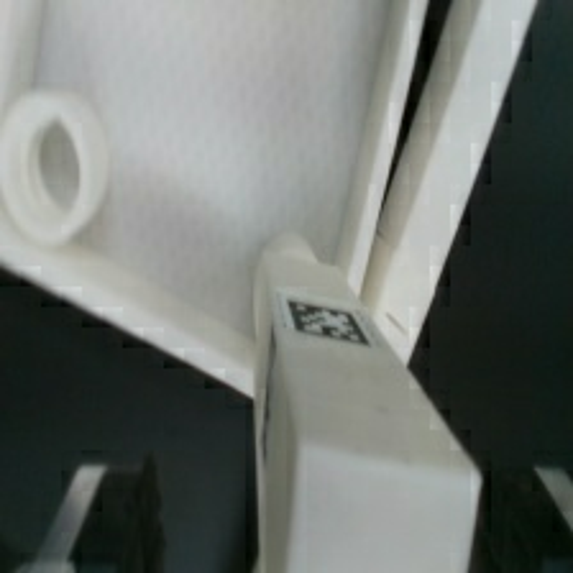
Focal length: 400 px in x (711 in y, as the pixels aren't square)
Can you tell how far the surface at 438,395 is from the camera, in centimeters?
22 cm
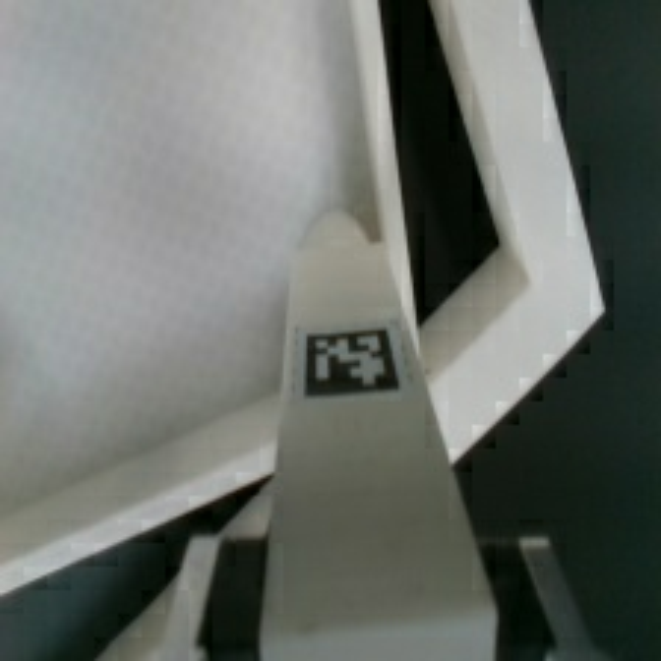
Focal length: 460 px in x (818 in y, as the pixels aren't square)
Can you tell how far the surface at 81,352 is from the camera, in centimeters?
19 cm
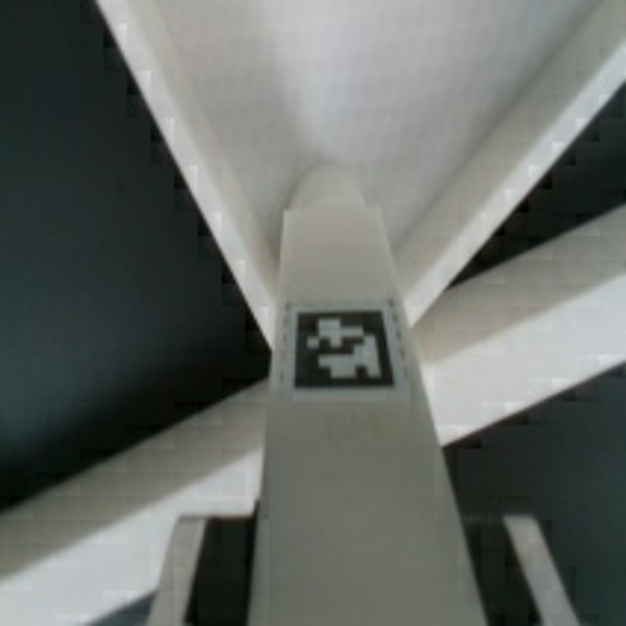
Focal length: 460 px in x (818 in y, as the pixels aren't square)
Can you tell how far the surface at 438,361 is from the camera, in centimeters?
17 cm
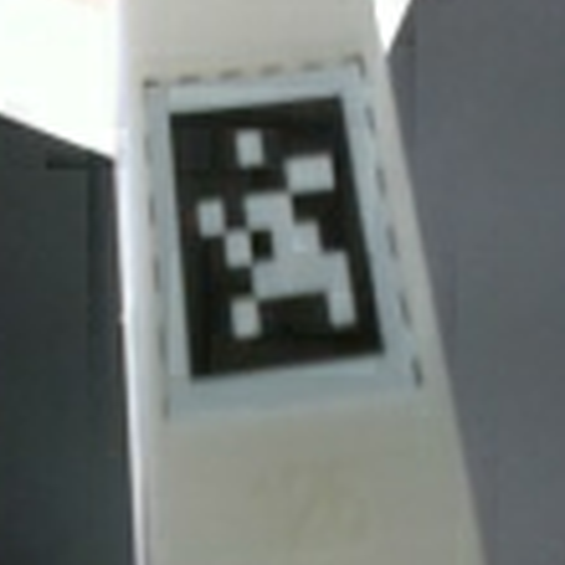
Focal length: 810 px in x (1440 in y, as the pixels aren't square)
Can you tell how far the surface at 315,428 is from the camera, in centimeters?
8 cm
